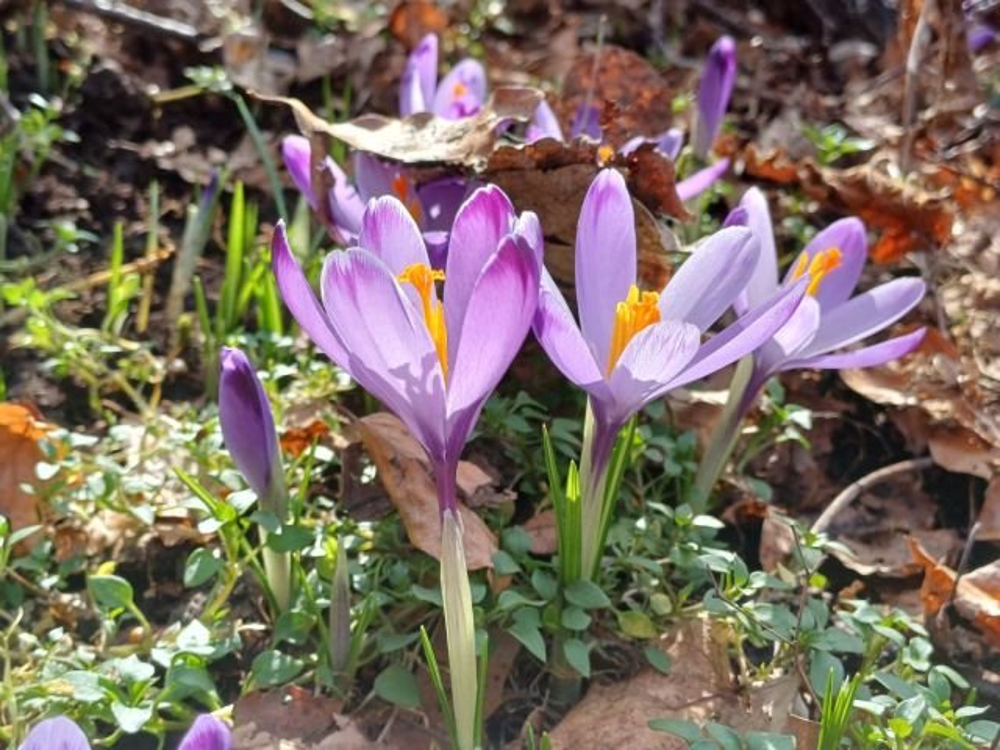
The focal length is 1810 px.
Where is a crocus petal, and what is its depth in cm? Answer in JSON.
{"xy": [491, 332], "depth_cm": 31.3}
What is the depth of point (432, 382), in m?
0.317
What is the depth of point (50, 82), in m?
0.575
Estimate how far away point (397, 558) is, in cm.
38.5
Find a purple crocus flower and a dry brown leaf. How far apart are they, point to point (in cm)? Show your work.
Purple crocus flower: at (644, 325), depth ~ 33.6 cm
Dry brown leaf: at (424, 128), depth ~ 44.6 cm
Gap across the image ~ 6.9 cm
Depth gap = 44.6 - 33.6 = 11.0 cm
Distance = sqrt(gap across the image**2 + depth gap**2) = sqrt(6.9**2 + 11.0**2) = 13.0 cm
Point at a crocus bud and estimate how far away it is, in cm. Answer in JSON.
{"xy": [257, 453], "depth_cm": 36.1}
